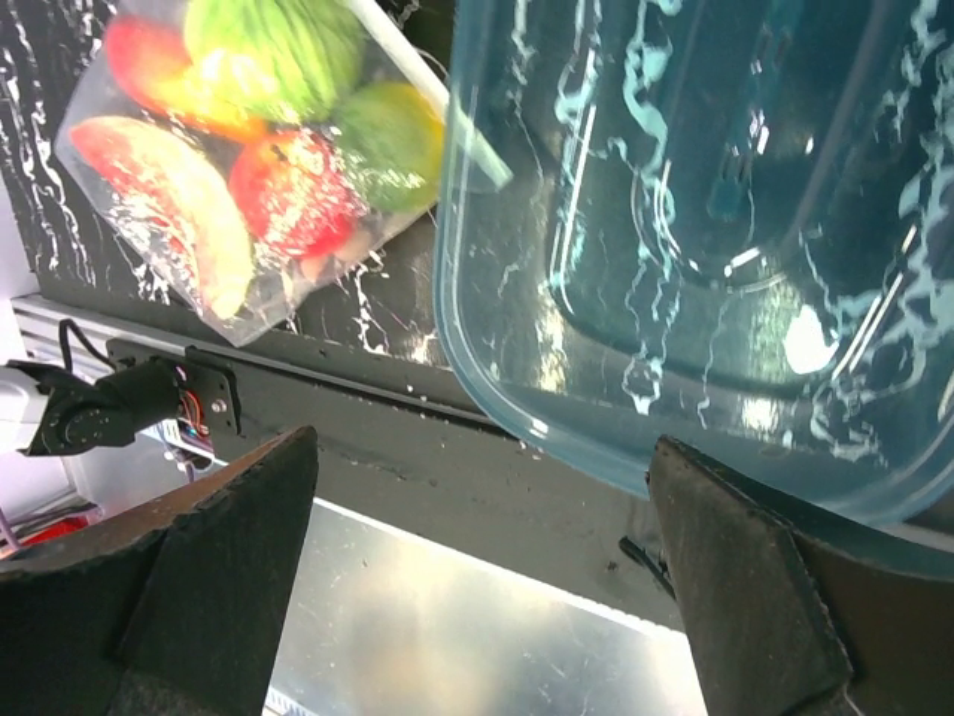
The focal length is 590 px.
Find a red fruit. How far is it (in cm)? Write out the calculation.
Location: (300, 208)
Edges: (265, 137), (324, 254)
Size in pixels = sqrt((324 - 265)**2 + (254 - 137)**2) = 131 px
True size ~ 7.6 cm
Distance from the camera = focal length * true size / size in pixels = 590 * 7.6 / 131 = 34.2 cm
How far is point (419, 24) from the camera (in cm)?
35.3
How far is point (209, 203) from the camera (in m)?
0.374
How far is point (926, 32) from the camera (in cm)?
24.6
